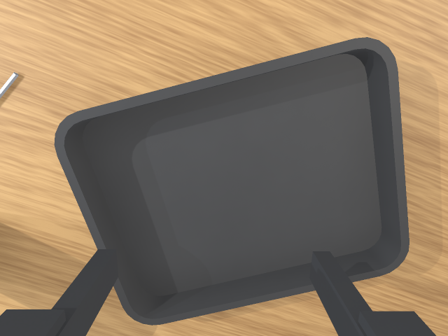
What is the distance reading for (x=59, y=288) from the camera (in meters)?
0.29

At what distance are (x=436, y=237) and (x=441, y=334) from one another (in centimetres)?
13.0

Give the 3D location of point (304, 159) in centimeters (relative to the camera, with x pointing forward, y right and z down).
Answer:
(25.0, 7.4, -0.7)

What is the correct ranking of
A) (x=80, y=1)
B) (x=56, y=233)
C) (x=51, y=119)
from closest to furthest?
(x=80, y=1) → (x=51, y=119) → (x=56, y=233)

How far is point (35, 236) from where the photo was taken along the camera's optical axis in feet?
0.88

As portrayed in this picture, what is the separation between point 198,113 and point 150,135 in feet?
0.15

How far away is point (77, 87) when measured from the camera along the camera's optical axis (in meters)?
0.23

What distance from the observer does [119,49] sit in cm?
22.4

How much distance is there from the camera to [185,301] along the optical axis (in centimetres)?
27.2

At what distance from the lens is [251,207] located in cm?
26.2

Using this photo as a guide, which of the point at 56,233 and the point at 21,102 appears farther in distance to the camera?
the point at 56,233

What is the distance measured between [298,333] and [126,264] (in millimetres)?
207

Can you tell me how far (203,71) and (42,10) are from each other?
13.3 centimetres

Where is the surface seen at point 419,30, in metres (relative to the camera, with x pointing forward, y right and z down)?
(0.225, 0.161, -0.113)

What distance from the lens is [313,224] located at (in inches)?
10.56

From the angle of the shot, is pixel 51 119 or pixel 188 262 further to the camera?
pixel 188 262

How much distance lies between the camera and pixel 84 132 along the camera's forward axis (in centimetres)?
23.9
